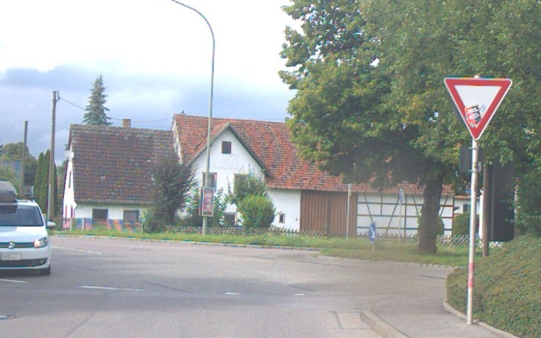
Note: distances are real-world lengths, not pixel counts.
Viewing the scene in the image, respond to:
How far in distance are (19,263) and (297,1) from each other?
527 inches

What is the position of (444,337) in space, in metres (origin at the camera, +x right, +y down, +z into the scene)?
(2.09, 1.92, 11.62)

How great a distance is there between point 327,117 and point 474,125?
17881 millimetres

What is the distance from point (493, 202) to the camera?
1526 cm

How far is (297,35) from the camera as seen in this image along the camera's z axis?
101 feet

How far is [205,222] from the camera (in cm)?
4432

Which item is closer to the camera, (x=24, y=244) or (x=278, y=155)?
(x=24, y=244)

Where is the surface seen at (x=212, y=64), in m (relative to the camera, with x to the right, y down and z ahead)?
(-2.64, -4.53, 44.68)

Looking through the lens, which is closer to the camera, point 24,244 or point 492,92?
point 492,92

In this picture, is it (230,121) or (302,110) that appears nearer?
(302,110)

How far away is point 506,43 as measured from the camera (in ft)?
41.5

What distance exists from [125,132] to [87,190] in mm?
6118

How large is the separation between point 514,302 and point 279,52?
21.1 metres

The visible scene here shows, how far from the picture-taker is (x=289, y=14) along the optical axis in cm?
3135

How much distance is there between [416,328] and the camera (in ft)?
38.2

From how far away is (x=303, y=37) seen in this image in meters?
30.9

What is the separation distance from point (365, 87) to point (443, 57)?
583 inches

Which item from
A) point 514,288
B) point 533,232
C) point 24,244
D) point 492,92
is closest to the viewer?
point 514,288

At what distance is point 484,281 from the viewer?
12680 millimetres

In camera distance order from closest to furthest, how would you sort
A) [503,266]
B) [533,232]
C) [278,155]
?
[503,266] < [533,232] < [278,155]

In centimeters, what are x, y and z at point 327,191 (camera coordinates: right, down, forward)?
(408, 155, 6982)

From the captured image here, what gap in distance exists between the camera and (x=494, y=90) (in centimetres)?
1222

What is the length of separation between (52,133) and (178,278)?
134 feet
